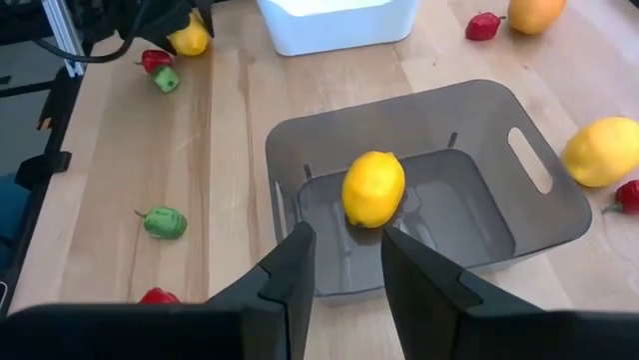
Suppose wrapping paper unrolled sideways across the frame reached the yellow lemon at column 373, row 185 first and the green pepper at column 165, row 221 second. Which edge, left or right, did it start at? right
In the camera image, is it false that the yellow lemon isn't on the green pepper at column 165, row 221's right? yes
